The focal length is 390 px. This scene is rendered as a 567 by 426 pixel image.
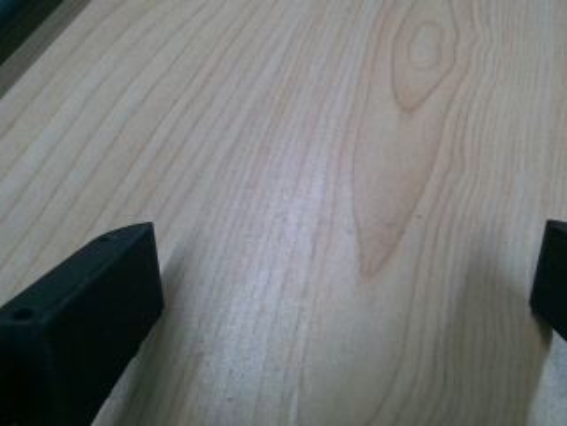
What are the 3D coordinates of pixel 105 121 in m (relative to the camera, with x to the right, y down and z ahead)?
(-0.075, -0.039, 0.166)

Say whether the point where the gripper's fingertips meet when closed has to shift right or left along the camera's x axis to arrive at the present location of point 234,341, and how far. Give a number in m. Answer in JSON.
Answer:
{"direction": "left", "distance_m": 0.030}

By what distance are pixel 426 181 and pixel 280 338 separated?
7.9 cm

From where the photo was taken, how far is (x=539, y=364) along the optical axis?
10.6cm

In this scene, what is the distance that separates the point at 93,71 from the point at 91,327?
5.80 inches

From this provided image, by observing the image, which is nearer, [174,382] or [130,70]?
[174,382]

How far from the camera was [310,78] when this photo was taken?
0.171 metres

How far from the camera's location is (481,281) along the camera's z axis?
127 mm

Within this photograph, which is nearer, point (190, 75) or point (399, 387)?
point (399, 387)

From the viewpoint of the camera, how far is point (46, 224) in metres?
0.146

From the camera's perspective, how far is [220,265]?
135 mm

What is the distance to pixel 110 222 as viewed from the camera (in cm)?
14.3

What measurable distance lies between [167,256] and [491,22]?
18.3cm

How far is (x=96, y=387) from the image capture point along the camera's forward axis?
72 mm

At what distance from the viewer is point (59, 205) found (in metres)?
0.149

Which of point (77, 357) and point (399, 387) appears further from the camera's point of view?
point (399, 387)

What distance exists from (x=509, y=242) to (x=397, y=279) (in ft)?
0.142

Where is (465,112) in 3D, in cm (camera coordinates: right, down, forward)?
(7.7, -4.2, 15.8)

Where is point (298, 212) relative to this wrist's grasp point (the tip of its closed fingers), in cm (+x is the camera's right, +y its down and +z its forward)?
(-1.0, -0.8, 3.0)

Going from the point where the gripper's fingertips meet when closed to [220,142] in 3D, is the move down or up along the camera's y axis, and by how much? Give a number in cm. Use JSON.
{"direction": "up", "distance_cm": 3.6}

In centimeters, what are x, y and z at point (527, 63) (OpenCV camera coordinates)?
(11.1, -6.9, 16.9)

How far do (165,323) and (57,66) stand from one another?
0.143 m

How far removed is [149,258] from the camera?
0.092m

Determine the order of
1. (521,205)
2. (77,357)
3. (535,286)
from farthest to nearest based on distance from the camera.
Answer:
(521,205)
(535,286)
(77,357)

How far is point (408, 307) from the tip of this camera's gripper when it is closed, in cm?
3.6

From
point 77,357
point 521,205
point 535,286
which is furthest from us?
point 521,205

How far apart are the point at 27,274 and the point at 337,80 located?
0.460 ft
